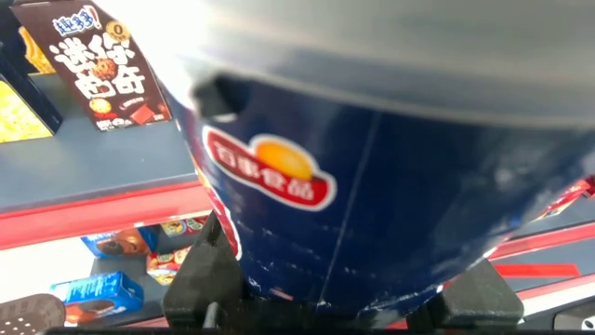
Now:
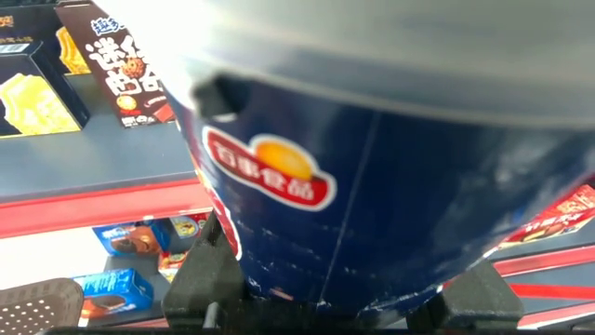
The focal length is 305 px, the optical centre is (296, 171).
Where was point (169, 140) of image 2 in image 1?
[150, 144]
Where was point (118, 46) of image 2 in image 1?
[86, 46]
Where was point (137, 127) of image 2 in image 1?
[113, 130]
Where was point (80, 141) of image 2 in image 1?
[52, 148]
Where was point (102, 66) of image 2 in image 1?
[70, 68]
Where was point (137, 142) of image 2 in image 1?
[114, 147]
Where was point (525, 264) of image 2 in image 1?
[510, 248]
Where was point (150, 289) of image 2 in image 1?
[139, 291]
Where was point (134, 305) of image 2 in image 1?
[124, 308]
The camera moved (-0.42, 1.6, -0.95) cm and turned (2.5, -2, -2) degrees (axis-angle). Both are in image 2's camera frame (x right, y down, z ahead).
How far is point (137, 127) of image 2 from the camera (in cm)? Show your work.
In image 1: (113, 130)
Lens distortion: small
Without the rotation = (113, 130) rotated by (-2.5, 2, 2) degrees = (129, 138)
Shift in y = 138 - 127 = 11 px
Pixels from centre = 138 - 171 = -33 px
Depth = (focal length · move down - pixels from centre · move ahead) / shift = (305 · 1.6 - (-33) · (-0.95)) / 11 = (488 - 31.35) / 11 = 456.65 / 11 = 41.5 cm
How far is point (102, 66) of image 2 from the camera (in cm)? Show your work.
In image 1: (70, 68)
Lens distortion: small
Without the rotation = (70, 68) rotated by (-2.5, 2, 2) degrees = (92, 78)
Shift in y = 78 - 66 = 12 px
Pixels from centre = 78 - 171 = -93 px
Depth = (focal length · move down - pixels from centre · move ahead) / shift = (305 · 1.6 - (-93) · (-0.95)) / 12 = (488 - 88.35) / 12 = 399.65 / 12 = 33.3 cm
